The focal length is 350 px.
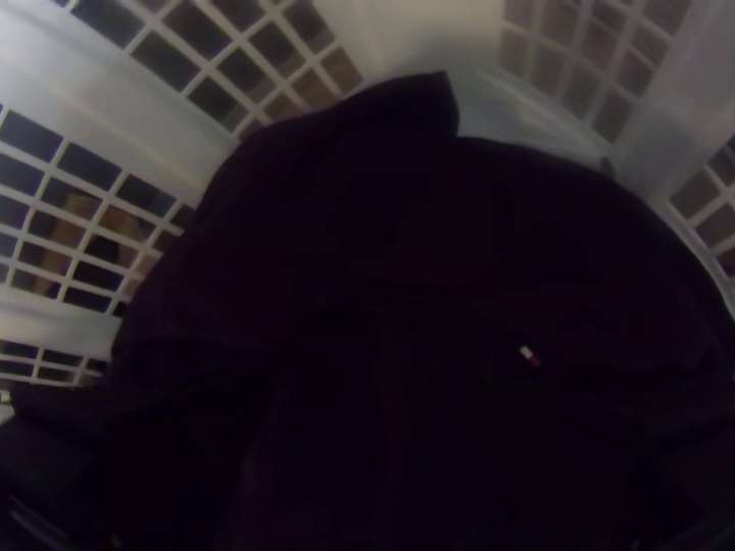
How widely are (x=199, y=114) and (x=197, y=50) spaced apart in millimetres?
36

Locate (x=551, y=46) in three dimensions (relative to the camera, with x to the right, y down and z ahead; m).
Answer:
(0.086, -0.109, 0.123)

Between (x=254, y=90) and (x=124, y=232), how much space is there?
11.1 centimetres

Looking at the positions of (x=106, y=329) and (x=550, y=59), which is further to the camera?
(x=106, y=329)

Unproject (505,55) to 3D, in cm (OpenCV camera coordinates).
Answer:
(7.3, -11.9, 15.2)

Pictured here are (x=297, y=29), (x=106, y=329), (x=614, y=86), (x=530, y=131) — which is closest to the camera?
(x=614, y=86)

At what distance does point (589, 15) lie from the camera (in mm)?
91

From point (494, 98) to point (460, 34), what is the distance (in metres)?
0.042

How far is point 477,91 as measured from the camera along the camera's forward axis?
177mm

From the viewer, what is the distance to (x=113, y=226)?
16.4cm

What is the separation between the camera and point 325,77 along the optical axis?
18.0 cm

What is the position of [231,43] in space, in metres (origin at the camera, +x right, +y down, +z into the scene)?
(-0.068, -0.114, 0.136)

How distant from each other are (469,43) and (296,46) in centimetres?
9.3

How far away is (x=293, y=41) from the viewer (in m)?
0.154

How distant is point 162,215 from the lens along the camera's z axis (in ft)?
0.599

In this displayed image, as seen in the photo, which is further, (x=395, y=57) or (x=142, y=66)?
(x=395, y=57)

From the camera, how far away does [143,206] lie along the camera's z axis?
17.0 cm

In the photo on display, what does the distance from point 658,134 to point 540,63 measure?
2.73 inches

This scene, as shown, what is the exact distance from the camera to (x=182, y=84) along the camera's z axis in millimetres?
138

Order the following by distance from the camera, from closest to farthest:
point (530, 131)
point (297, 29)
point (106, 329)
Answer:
point (297, 29), point (530, 131), point (106, 329)

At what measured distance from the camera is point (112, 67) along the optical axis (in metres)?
0.106

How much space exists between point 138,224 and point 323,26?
153 millimetres

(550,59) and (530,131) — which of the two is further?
(530,131)
